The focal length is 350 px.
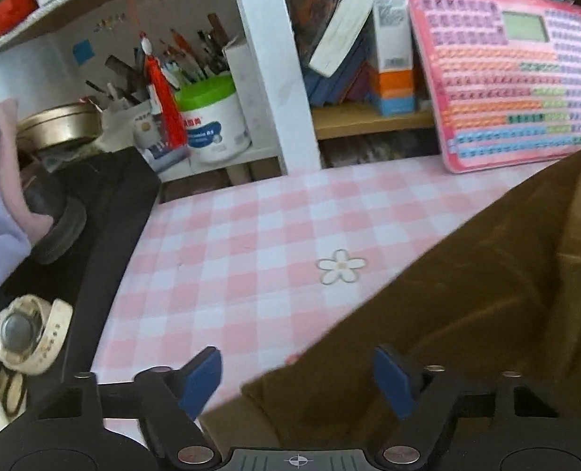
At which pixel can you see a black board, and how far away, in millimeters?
[110,225], 324 millimeters

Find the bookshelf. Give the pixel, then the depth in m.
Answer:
(370,118), 0.379 m

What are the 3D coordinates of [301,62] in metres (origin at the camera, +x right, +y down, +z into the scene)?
(0.010, -0.172, 0.317)

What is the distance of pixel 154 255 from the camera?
33.7cm

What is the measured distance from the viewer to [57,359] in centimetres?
22.6

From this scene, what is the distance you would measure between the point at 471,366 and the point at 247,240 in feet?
0.720

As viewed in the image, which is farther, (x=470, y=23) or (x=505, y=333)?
(x=470, y=23)

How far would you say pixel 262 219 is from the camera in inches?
13.47

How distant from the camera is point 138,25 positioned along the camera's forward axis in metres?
0.511

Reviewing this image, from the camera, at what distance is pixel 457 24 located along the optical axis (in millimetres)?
295

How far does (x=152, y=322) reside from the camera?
0.882 feet

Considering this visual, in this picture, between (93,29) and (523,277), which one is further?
(93,29)

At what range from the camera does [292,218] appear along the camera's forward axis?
1.092 feet

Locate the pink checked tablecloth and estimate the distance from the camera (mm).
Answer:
(252,235), 327 mm

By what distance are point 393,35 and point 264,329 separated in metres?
0.312

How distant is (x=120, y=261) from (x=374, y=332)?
0.839ft

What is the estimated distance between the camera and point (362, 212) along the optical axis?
31.8 centimetres

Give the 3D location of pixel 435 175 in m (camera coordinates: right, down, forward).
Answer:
(0.151, -0.065, 0.342)

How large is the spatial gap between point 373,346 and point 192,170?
35.7 centimetres

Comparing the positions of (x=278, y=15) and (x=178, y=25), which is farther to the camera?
(x=178, y=25)

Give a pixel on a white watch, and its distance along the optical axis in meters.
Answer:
[30,333], 0.241 meters
